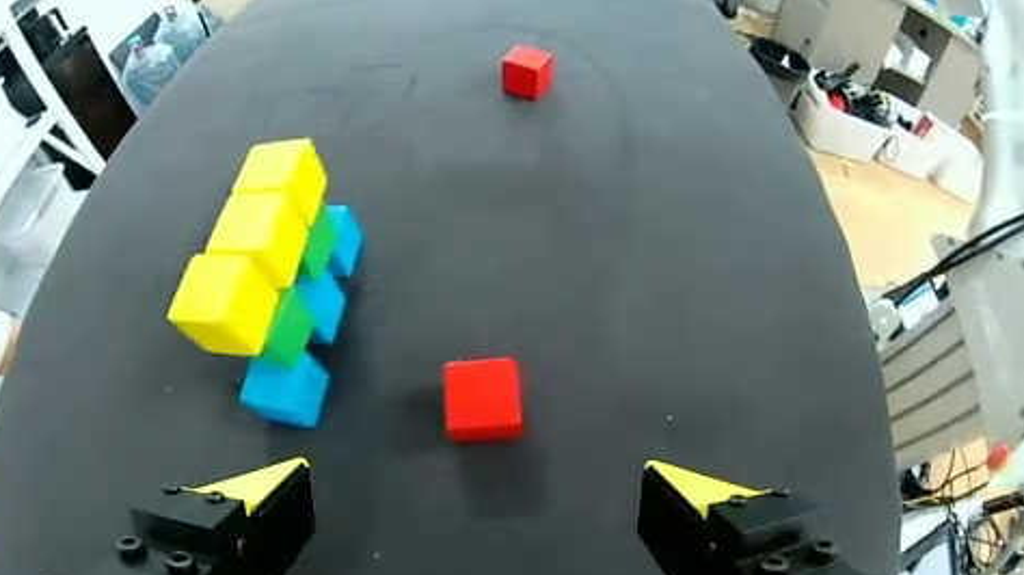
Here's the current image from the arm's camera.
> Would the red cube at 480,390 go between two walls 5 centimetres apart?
yes
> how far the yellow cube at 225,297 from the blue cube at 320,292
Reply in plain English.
The distance separating the yellow cube at 225,297 and the blue cube at 320,292 is roughly 7 centimetres.
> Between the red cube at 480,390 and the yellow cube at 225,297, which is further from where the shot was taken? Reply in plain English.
Between the yellow cube at 225,297 and the red cube at 480,390, the object deeper in the scene is the red cube.
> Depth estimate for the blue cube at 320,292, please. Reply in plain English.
The depth of the blue cube at 320,292 is 22 centimetres.
